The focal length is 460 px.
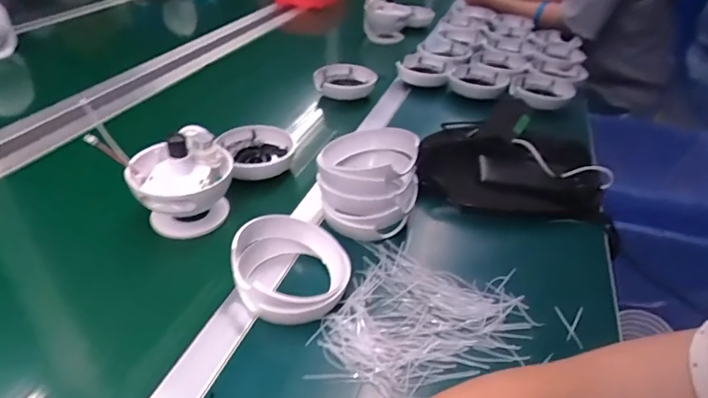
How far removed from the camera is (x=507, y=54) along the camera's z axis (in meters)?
1.060

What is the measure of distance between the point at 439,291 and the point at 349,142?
8.75 inches

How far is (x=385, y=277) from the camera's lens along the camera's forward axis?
1.704 ft

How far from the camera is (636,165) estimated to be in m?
1.277

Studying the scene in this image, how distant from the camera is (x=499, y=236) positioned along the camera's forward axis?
61.1cm

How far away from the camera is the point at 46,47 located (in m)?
1.786

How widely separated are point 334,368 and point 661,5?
134.5cm

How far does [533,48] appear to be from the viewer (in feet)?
3.586

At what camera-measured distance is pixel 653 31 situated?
1274 mm

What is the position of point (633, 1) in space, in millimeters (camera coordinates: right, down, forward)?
(732, -519, 1219)

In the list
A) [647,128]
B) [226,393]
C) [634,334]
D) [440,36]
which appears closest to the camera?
[226,393]

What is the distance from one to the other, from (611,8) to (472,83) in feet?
1.909

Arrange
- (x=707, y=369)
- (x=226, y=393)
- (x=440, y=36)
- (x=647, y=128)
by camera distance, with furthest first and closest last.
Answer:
(x=647, y=128)
(x=440, y=36)
(x=226, y=393)
(x=707, y=369)

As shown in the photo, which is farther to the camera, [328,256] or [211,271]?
[211,271]

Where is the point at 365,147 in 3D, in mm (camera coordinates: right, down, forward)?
(15, -67, 608)

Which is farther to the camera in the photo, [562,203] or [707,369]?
[562,203]

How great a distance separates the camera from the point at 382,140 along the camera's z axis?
60.6cm

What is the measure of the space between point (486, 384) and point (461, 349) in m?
0.106

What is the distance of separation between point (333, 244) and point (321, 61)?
1.207 m

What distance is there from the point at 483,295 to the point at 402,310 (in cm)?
9.3

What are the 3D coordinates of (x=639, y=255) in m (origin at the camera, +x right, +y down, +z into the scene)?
(0.570, 0.113, 0.927)

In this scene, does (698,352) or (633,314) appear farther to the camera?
(633,314)

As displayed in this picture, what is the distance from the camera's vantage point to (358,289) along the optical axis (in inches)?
19.57
